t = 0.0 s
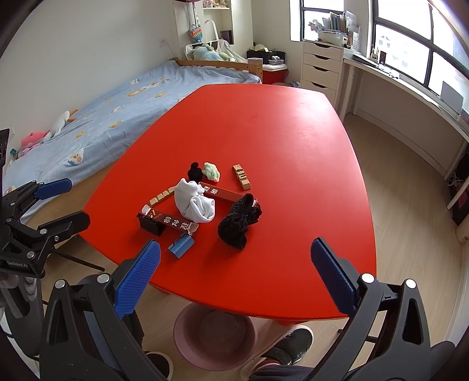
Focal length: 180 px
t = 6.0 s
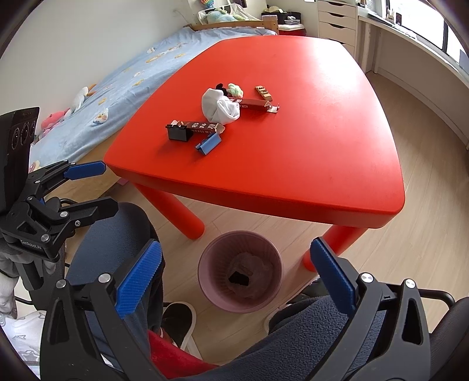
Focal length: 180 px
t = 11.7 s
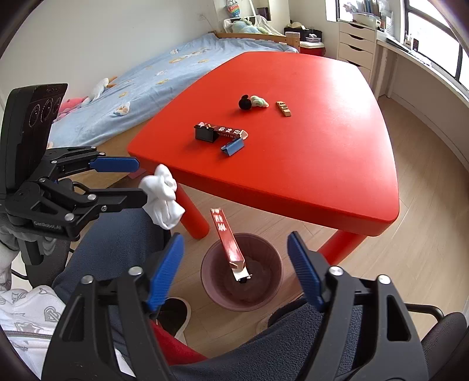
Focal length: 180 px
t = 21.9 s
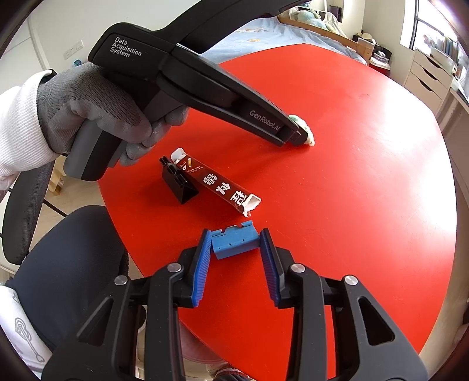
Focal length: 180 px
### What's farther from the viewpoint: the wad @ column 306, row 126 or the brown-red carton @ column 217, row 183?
The wad is more distant.

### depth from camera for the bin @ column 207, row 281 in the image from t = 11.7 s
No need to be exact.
The bin @ column 207, row 281 in the image from t = 11.7 s sits about 43 cm away.

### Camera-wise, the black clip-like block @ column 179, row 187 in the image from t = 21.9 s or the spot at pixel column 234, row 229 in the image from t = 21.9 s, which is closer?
The spot at pixel column 234, row 229 in the image from t = 21.9 s sits closer.

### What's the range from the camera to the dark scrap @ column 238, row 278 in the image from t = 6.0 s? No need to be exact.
55 cm, roughly.

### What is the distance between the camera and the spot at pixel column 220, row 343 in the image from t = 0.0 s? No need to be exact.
It's about 43 cm away.

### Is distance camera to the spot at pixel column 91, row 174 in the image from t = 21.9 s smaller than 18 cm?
Yes

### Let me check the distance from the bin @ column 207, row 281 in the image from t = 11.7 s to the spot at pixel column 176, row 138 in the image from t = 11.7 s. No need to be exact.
Approximately 36 cm.

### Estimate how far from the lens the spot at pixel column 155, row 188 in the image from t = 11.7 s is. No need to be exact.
Around 14 cm.

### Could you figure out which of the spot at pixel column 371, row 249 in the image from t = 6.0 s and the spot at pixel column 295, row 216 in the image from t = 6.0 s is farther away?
I'd go with the spot at pixel column 371, row 249 in the image from t = 6.0 s.

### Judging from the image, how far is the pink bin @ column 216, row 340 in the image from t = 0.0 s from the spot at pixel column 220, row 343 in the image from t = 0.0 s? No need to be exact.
I'd say 2 cm.

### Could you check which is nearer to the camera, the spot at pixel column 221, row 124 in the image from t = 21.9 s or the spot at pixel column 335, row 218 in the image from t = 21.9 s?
The spot at pixel column 335, row 218 in the image from t = 21.9 s is closest.

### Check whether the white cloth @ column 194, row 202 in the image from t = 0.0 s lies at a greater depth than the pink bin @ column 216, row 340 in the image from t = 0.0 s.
No

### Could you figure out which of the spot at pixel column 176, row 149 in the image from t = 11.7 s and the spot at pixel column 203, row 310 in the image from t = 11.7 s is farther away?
Looks like the spot at pixel column 203, row 310 in the image from t = 11.7 s.

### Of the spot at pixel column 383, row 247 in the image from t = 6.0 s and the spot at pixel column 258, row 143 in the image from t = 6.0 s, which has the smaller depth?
The nearer one is the spot at pixel column 258, row 143 in the image from t = 6.0 s.

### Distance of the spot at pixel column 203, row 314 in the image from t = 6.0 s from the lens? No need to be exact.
It's 53 cm away.

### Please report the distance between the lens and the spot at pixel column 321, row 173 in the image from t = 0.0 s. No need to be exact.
Roughly 29 cm.

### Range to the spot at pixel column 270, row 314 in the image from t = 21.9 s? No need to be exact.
I'd say 10 cm.

